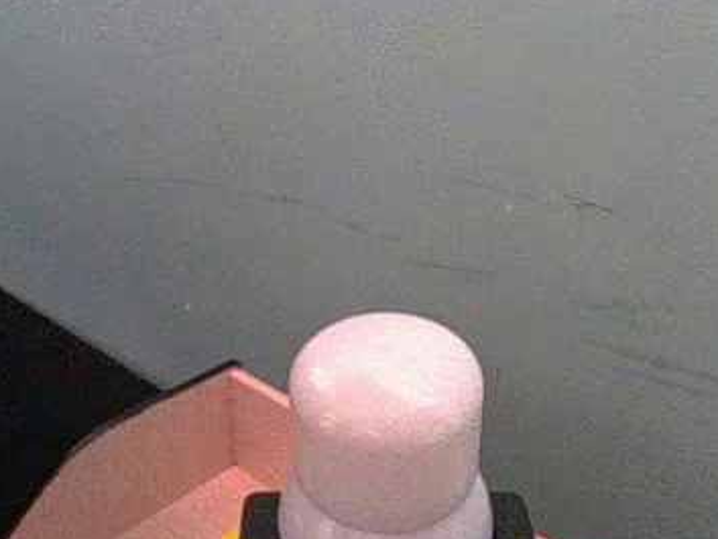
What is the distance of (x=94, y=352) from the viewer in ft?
2.096

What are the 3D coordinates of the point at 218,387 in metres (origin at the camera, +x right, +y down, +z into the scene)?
(-0.064, 0.053, 0.362)

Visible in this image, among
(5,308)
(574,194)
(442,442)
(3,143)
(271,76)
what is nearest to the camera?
(442,442)

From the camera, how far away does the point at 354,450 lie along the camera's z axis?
0.422 ft

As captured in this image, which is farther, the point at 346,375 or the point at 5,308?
the point at 5,308

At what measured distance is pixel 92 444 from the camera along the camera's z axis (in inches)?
12.47

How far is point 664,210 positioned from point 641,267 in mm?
26

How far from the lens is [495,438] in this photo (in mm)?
401

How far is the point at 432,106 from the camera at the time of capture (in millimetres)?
359

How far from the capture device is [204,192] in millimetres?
490

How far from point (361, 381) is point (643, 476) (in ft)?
0.862

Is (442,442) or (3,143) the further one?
(3,143)

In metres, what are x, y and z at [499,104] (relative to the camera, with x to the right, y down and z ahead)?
(0.059, -0.069, 0.336)

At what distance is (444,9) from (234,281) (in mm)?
230

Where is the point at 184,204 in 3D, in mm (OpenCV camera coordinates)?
(-111, -41, 507)

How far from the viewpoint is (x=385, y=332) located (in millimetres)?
140

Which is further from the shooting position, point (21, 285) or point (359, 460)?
point (21, 285)

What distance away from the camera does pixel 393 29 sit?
358 mm

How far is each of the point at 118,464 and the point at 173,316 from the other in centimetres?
23.7

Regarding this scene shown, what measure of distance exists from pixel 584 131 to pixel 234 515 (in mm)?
222

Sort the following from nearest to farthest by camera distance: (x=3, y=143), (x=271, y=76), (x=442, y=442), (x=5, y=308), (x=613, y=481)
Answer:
(x=442, y=442), (x=613, y=481), (x=271, y=76), (x=3, y=143), (x=5, y=308)

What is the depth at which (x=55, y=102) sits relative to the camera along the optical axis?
0.569 metres

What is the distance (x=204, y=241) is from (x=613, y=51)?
291mm
